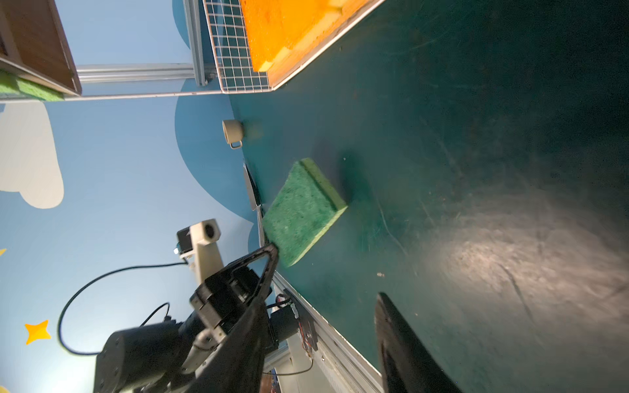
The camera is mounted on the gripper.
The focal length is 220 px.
Input: i need the depth for the green sponge at (309,205)
a. 246 mm
b. 135 mm
c. 75 mm
d. 446 mm
Output: a. 246 mm
Input: sideways offset the green sponge at (309,205) vs gripper
Output: left 8 mm
